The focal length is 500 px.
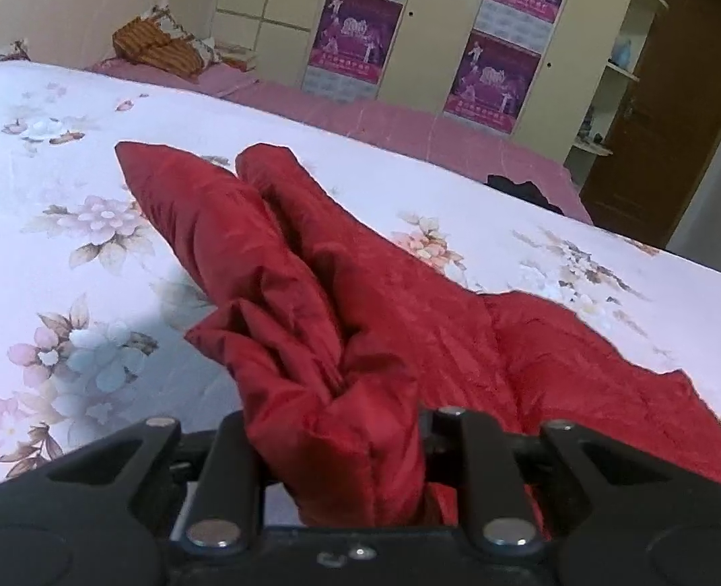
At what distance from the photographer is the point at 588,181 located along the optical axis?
2930mm

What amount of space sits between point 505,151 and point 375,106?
572 mm

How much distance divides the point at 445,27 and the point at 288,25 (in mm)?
799

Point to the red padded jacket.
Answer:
(375, 298)

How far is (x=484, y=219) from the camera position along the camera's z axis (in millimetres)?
631

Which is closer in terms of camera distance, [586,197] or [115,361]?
[115,361]

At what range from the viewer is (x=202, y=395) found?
29.3cm

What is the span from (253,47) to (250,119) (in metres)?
2.029

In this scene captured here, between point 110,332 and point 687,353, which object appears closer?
point 110,332

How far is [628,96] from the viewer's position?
2.588 m

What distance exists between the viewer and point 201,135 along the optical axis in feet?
1.913

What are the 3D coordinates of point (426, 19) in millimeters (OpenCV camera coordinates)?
(327, -1351, 2220)

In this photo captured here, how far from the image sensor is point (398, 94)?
2449mm

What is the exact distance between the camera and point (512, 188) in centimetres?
134.3

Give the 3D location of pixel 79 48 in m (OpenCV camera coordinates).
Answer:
(-0.933, -0.801, 1.336)

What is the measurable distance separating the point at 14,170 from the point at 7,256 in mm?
146

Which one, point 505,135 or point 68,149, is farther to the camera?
point 505,135

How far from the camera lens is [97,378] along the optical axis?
0.904ft
